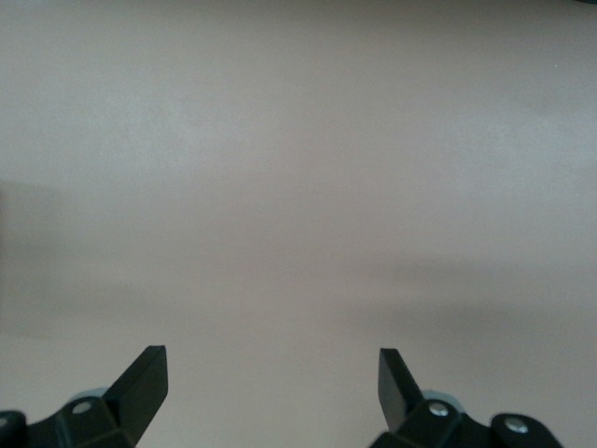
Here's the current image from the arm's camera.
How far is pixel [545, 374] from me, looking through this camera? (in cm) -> 57.0 centimetres
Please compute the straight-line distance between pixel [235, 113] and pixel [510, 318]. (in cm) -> 53.1 centimetres
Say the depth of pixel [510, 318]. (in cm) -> 56.3 centimetres
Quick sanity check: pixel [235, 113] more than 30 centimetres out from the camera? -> yes
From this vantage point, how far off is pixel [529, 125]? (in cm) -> 53.2 centimetres
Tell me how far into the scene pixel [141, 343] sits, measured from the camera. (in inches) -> 22.8 inches
